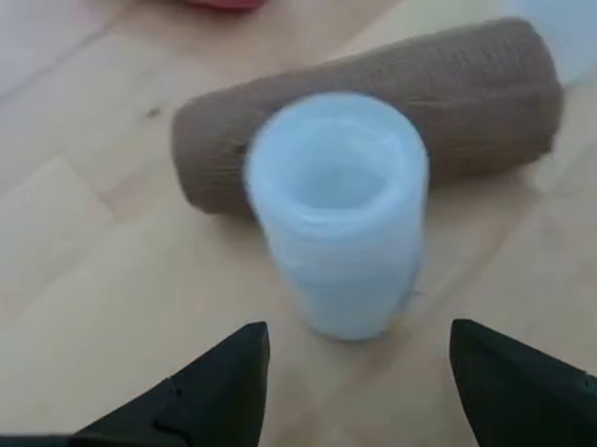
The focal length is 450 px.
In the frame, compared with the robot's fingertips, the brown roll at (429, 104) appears higher.
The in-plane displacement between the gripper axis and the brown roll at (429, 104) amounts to 0.8 in to the right and 2.1 in up.
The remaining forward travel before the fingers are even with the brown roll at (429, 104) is 1.3 in.
